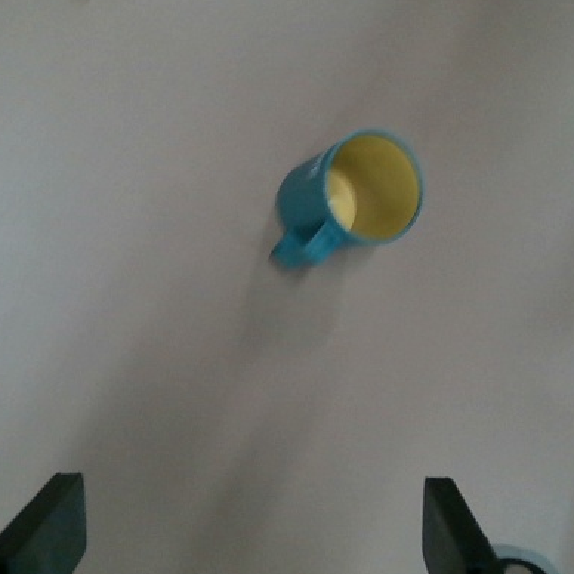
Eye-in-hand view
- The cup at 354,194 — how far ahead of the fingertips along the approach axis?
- 35.4 centimeters.
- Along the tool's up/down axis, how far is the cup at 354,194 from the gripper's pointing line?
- 9.9 centimeters up.
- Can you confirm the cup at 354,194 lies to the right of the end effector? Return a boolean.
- True
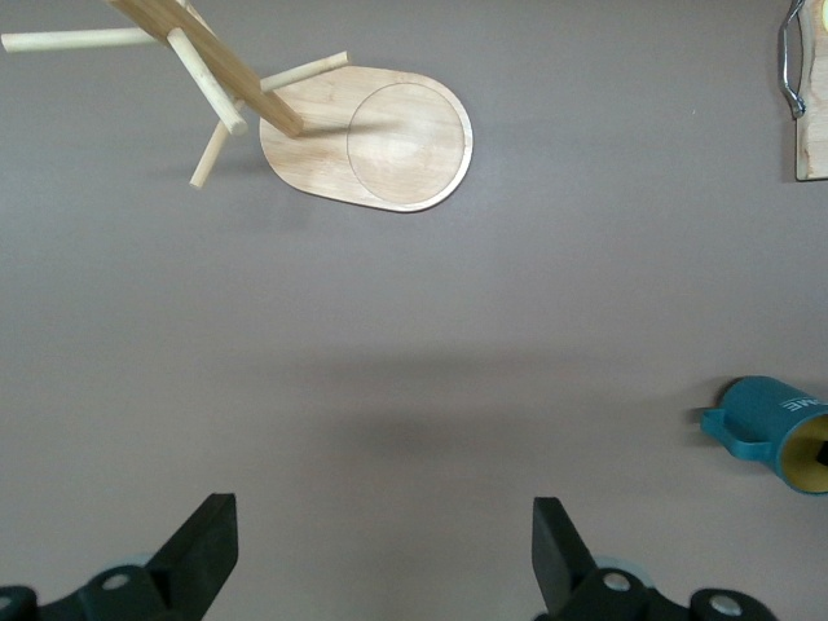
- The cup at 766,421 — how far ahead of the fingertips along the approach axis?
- 28.5 centimeters.
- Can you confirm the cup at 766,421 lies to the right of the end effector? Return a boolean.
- True
